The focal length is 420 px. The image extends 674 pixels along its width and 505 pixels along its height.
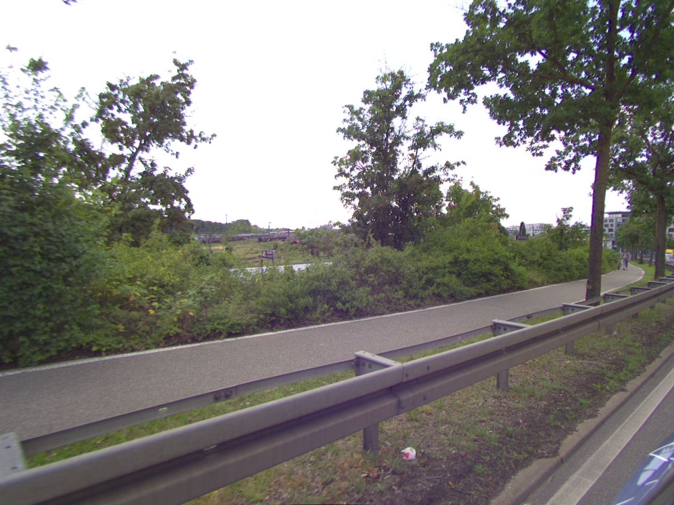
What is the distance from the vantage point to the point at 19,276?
4335 mm

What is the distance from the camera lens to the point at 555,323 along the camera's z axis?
7684 mm

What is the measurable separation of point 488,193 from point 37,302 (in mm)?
16401

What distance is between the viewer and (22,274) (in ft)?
14.3

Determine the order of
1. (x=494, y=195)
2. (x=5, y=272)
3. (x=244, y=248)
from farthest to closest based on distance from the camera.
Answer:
(x=494, y=195)
(x=244, y=248)
(x=5, y=272)

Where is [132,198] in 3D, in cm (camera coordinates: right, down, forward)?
(-488, -125, 985)

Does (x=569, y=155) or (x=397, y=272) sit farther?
(x=569, y=155)

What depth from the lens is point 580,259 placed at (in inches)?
818

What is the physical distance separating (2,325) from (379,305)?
6034 mm

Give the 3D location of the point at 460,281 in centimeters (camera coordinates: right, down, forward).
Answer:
(323, 73, 1103)

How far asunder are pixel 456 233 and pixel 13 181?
1110 centimetres

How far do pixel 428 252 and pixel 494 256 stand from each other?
2.28m

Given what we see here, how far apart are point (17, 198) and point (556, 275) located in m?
16.8

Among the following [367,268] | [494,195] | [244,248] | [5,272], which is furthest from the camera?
[494,195]

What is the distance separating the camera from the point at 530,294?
477 inches

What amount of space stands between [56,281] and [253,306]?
2.85 meters

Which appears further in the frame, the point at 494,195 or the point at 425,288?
the point at 494,195

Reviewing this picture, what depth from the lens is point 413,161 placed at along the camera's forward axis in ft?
43.3

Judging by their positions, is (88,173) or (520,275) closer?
(88,173)

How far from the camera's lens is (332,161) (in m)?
13.6

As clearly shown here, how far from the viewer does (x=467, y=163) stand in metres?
13.2

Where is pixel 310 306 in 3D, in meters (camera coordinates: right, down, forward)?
(-0.48, 0.94, 7.52)

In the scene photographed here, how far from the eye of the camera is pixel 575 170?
58.9 ft
